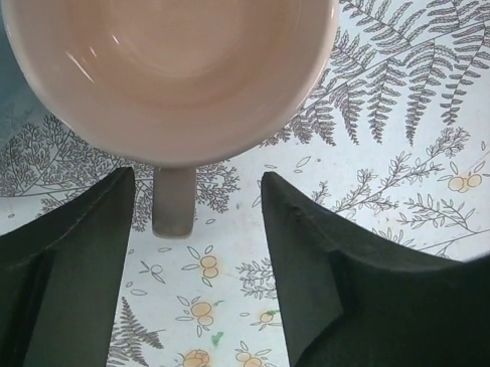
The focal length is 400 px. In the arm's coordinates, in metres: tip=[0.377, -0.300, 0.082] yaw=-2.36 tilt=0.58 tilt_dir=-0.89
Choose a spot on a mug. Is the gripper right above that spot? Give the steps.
Mug: at (171, 11)
Going straight down, the gripper lands at: (190, 131)
Error right in the image ≈ -0.009 m
Error up in the image ≈ 0.060 m
Image right, in the arm's axes = (cos(yaw), sin(yaw)) = (cos(-2.36), sin(-2.36)) = (-0.710, -0.704)
Image up, in the arm's axes = (-sin(yaw), cos(yaw)) = (0.704, -0.710)
Move = error right × image right + error up × image up = -0.009 × (-0.710, -0.704) + 0.060 × (0.704, -0.710) = (0.049, -0.036) m
Goal = tip + move = (0.377, -0.300) + (0.049, -0.036) = (0.426, -0.336) m
Length of the move = √(0.049² + (-0.036)²) = 0.061 m
Lined up (within 0.02 m)? 0.061 ≥ 0.02, so no
